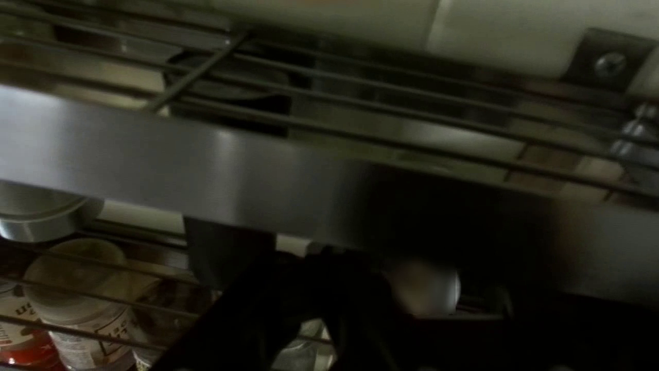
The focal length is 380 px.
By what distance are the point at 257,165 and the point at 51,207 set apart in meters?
0.135

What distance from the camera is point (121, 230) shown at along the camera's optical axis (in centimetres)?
21.3

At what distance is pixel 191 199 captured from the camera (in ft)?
0.273

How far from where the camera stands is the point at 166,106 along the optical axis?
0.303 feet

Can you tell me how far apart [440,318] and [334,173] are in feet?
0.162

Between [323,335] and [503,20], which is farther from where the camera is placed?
[323,335]

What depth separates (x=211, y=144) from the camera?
0.076m

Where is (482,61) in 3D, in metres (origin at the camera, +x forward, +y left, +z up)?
(0.141, -0.056, 0.047)

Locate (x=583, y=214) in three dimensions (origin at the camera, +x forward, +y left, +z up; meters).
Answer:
(0.075, -0.050, -0.005)

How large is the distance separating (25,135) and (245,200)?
0.047 meters

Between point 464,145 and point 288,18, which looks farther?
point 464,145

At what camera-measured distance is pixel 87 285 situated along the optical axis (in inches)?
7.48

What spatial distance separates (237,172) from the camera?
0.078 m

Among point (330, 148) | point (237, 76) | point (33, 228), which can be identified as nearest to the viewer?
point (330, 148)

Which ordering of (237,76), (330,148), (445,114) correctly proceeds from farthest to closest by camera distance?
(445,114) → (237,76) → (330,148)

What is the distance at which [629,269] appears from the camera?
8.2 centimetres

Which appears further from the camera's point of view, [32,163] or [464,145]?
[464,145]

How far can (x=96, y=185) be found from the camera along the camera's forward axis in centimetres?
8.4

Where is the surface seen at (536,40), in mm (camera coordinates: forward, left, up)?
(135, -73, 52)

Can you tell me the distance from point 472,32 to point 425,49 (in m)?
0.017

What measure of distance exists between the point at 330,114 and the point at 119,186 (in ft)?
0.301

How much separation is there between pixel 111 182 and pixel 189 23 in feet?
0.268

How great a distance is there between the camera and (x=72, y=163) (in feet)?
0.266
